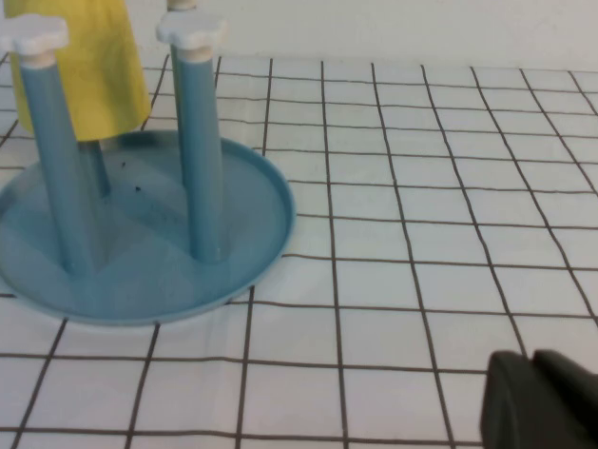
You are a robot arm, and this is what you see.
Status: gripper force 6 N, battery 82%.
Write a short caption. A blue round base with upright posts holds a yellow object on a white surface with dark lines.
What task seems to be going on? The gripper may be about to handle the yellow object on the blue stand, though it isn't holding anything in view.
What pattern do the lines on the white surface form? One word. Grid
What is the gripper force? 6 N
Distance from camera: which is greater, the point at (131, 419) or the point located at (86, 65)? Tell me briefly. The point located at (86, 65), I'd say.
